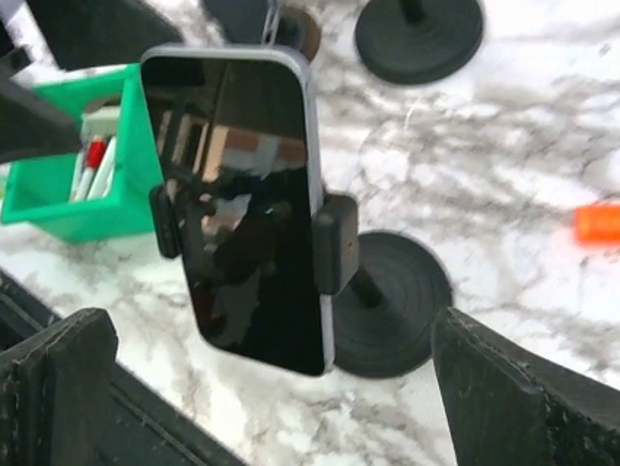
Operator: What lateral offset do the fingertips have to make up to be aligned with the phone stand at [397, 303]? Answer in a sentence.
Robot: The lateral shift required before the jaws line up with the phone stand at [397, 303] is 8.3 cm to the right.
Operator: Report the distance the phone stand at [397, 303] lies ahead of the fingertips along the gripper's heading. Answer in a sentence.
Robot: Along where the gripper points, the separation between its tips and the phone stand at [397, 303] is 15.5 cm.
